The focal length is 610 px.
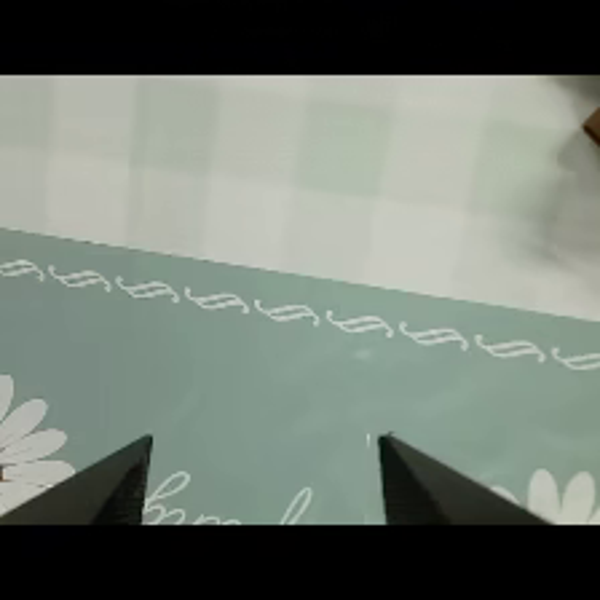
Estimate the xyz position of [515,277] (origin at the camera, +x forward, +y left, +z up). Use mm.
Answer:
(284, -118, 26)

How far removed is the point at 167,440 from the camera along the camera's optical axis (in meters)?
0.321

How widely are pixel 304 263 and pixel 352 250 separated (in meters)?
0.024

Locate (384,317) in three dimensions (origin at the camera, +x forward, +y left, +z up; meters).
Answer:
(0.295, -0.059, 0.008)

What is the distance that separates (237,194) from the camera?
0.291m

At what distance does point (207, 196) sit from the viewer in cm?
29.3

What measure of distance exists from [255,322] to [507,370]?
0.123 metres

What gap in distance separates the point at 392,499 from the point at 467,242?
0.481ft

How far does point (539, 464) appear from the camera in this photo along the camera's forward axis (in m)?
0.301

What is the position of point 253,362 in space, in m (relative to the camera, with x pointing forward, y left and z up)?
(0.307, 0.004, -0.015)

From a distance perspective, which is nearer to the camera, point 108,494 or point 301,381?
point 108,494

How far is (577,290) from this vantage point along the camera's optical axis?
282 millimetres

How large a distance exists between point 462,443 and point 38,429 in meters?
0.219

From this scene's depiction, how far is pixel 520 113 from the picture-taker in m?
0.270

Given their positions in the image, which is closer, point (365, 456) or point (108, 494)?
point (108, 494)

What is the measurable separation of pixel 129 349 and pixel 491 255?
181 millimetres

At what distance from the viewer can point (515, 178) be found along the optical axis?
10.82 inches

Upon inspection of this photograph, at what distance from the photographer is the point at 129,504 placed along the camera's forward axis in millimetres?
172

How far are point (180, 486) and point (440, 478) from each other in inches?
7.64

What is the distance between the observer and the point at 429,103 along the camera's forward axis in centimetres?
27.3
